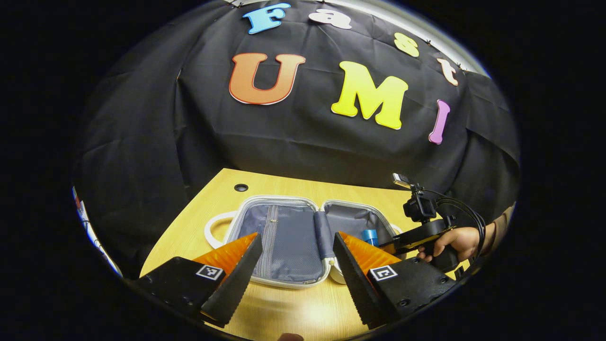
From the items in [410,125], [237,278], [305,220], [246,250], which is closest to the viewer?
[237,278]

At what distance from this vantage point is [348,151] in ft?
1.970

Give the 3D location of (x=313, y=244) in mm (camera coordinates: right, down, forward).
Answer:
(23, 172, 281)

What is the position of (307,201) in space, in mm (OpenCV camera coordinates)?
(14, 91, 404)

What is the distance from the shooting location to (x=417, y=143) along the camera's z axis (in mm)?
578

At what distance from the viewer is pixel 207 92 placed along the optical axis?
448mm

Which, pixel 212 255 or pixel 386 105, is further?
pixel 386 105

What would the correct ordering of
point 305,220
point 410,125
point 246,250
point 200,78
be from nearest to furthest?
point 246,250 < point 305,220 < point 200,78 < point 410,125

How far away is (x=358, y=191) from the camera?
24.86 inches

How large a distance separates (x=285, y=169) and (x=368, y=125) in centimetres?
40.7

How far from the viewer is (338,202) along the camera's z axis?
0.430 m

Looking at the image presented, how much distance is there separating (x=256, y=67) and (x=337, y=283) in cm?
80.3

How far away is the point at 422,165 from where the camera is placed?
63.2 centimetres

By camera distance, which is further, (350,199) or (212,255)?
(350,199)

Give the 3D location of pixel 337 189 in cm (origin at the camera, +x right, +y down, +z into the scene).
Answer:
(15.0, 8.2, 62.6)

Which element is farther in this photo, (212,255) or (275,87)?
(275,87)

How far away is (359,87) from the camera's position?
47.8 cm

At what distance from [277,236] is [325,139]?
0.442m

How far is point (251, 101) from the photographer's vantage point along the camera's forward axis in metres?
0.500

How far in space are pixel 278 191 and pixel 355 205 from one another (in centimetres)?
27.6

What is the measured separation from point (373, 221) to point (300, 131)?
44.9 cm

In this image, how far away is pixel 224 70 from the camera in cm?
42.2

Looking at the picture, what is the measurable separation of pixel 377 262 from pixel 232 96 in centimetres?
67.0
